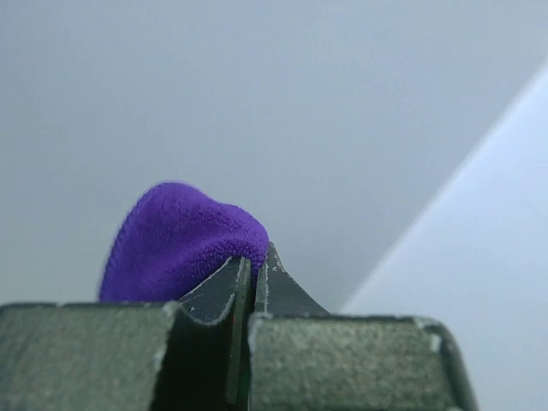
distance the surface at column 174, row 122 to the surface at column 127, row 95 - 6.6 cm.
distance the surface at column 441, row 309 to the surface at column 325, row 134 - 55.7 cm.
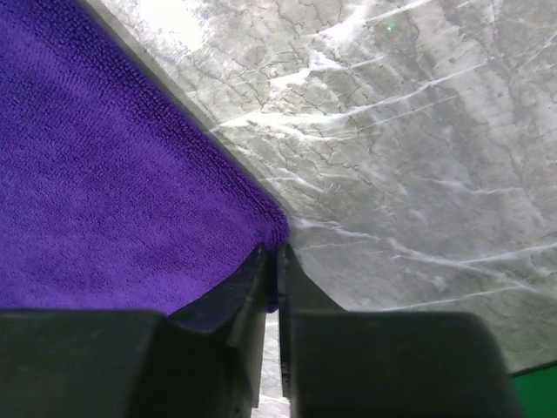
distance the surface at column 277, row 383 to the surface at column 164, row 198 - 14.1 cm.
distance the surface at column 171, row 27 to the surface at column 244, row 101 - 3.1 cm.
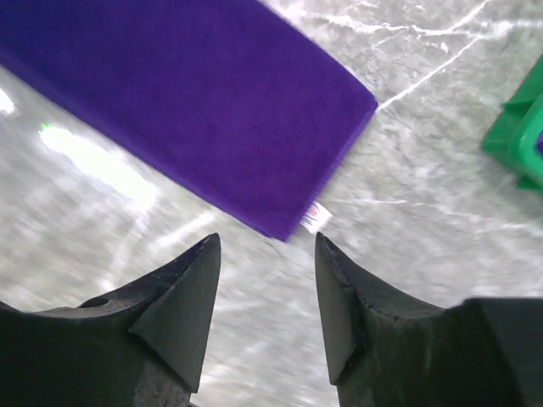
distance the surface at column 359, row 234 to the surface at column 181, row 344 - 22.9 cm.
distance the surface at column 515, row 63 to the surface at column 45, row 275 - 44.0 cm.
